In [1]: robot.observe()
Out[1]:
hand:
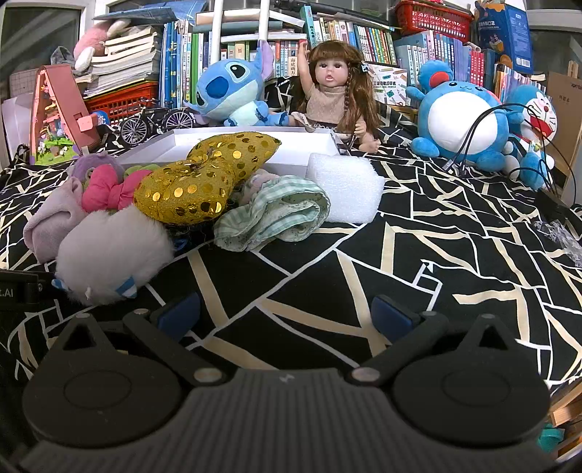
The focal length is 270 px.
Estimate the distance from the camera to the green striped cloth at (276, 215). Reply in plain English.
About 17.7 cm.
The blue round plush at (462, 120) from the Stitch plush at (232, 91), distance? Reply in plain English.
I'd say 44.1 cm.
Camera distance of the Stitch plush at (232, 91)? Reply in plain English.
About 46.1 cm.
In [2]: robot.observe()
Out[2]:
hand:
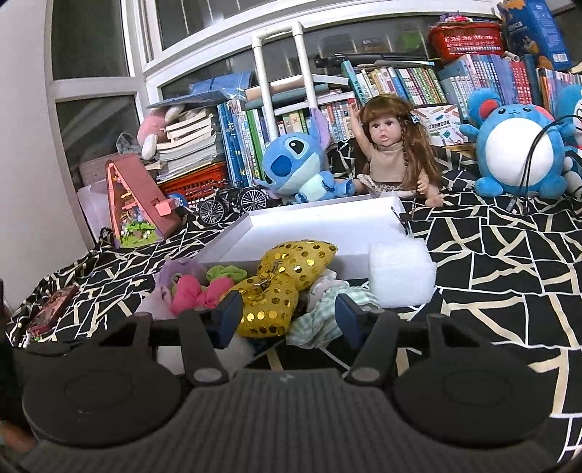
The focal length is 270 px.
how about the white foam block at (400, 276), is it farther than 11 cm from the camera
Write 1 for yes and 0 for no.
1
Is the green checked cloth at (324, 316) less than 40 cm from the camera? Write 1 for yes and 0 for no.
1
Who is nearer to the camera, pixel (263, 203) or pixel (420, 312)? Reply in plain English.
I'd say pixel (420, 312).
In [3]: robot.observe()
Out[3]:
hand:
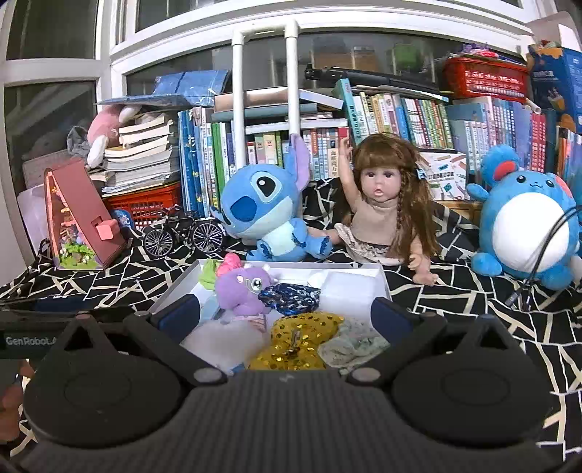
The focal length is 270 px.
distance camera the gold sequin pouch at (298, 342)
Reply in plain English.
Maybe 25.4 cm.
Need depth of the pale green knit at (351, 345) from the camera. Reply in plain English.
Close to 22.4 cm.
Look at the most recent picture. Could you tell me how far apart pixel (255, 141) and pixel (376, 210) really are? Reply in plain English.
Straight line: 28.1 cm.
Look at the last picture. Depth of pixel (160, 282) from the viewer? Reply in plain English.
Pixel (160, 282) sits about 44.0 cm away.
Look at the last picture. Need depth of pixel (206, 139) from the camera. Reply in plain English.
About 51.7 cm from the camera.
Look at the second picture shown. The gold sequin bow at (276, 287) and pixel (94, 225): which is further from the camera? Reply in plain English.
The farther one is pixel (94, 225).
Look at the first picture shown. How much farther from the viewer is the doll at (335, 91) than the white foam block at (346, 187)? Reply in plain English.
By about 25.2 cm.
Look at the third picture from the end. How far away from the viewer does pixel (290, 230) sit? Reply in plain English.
Roughly 20.1 cm from the viewpoint.
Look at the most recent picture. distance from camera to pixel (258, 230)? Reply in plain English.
45.0 cm.
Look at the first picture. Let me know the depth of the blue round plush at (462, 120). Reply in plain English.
It's about 40.1 cm away.
